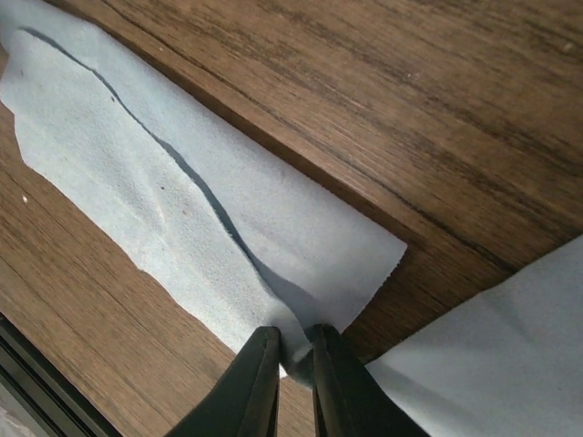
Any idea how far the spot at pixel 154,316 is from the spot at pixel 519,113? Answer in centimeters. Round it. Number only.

13

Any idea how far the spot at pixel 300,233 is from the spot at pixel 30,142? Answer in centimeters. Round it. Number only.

11

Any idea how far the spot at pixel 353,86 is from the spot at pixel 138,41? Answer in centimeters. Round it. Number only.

6

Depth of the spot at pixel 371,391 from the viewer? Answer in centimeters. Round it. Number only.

6

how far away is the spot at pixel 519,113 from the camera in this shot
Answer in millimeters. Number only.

62

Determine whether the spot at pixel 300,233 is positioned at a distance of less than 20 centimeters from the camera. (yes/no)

yes

